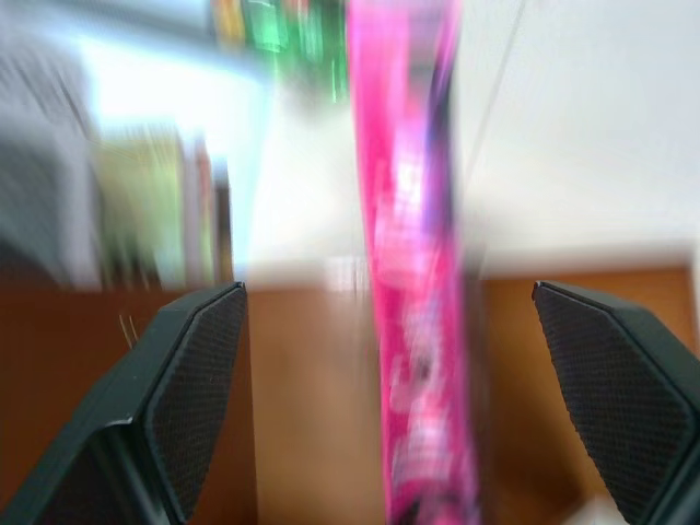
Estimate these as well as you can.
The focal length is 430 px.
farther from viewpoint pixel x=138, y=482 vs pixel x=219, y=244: pixel x=219, y=244
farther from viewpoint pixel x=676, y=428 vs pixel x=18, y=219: pixel x=18, y=219
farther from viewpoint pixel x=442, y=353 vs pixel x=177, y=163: pixel x=177, y=163
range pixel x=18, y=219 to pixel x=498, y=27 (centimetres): 33
